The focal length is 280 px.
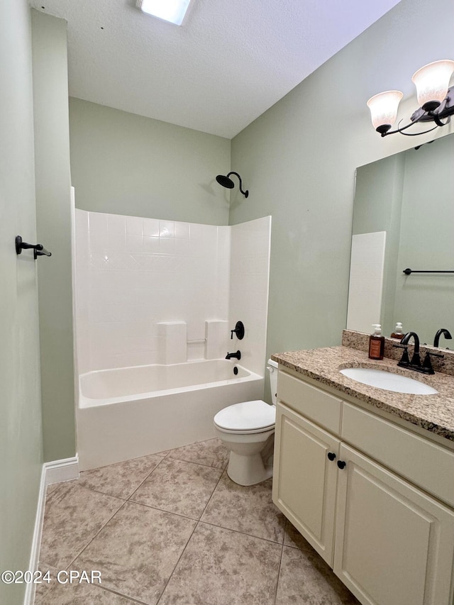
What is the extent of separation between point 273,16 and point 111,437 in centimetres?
271

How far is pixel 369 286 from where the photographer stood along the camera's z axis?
155cm

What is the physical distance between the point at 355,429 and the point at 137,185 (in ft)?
8.26

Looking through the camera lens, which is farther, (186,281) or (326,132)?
(186,281)

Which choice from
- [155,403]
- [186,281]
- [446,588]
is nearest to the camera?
[446,588]

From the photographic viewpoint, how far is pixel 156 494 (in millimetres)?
1649

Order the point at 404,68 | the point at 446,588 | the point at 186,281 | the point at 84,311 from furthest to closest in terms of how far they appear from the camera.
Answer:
the point at 186,281
the point at 84,311
the point at 404,68
the point at 446,588

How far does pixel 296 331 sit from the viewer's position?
2057 millimetres

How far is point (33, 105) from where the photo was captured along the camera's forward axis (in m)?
1.52

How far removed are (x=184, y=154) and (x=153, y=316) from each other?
5.28 feet

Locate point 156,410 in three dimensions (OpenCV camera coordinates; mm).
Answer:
(-515, 787, 2016)

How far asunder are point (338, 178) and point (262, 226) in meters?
0.78

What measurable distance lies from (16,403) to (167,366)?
1.78 m

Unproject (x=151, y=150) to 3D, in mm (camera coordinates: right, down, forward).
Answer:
(-698, -1402, 2551)

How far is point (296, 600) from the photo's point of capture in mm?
1114

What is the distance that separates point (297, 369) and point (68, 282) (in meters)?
1.43

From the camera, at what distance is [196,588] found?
115 centimetres

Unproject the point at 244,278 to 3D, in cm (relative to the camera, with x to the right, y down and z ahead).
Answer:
(17, -24, 269)

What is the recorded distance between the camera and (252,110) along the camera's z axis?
91.9 inches

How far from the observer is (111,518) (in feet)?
4.84

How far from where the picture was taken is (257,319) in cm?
250

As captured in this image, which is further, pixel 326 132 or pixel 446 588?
pixel 326 132

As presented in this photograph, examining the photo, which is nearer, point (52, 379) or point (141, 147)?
point (52, 379)
